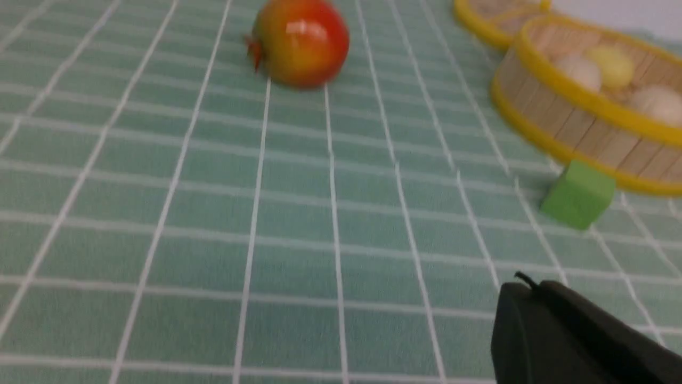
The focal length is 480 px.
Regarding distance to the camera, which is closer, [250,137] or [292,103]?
[250,137]

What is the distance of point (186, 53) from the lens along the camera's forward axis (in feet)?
1.312

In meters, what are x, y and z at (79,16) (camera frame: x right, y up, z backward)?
(-0.219, 0.151, -0.402)

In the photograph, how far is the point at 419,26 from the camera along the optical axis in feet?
1.878

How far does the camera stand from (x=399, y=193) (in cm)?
32.8

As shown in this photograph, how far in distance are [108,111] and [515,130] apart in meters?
0.330

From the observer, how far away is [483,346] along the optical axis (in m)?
0.250

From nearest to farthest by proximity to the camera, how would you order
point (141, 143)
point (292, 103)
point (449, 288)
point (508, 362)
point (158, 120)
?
point (508, 362), point (449, 288), point (141, 143), point (158, 120), point (292, 103)

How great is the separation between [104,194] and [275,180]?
9.8 centimetres

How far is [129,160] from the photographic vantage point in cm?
28.9

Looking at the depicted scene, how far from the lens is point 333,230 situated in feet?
0.940

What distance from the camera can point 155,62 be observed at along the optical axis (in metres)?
0.377

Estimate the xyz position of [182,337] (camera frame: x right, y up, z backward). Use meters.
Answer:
(-0.071, -0.062, -0.214)

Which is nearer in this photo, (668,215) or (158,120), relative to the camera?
(158,120)

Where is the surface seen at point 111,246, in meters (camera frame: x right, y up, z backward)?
(-0.116, -0.024, -0.241)

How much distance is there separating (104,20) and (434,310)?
1.170ft

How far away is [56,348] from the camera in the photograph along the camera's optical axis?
0.198m

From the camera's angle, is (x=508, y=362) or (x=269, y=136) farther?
(x=269, y=136)

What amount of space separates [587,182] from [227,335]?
10.11 inches

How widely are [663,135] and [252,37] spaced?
32.5 centimetres

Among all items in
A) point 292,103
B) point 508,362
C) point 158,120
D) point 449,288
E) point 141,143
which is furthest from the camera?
point 292,103

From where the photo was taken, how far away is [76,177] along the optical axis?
269mm

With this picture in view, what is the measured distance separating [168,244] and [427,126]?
9.39 inches
